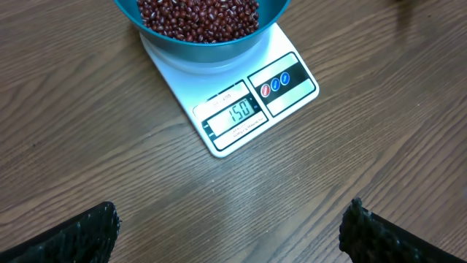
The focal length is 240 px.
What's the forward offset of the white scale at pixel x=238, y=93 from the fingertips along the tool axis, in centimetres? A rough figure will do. about 19 centimetres
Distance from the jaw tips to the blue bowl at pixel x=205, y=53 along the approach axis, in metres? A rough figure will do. about 0.14 metres
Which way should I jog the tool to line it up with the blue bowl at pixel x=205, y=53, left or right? left
